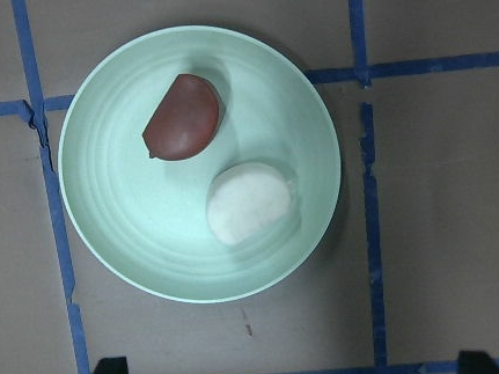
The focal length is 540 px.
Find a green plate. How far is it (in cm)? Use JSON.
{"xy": [134, 205], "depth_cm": 40.7}
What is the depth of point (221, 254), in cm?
41.1
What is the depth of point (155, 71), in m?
0.384
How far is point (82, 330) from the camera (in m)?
0.437
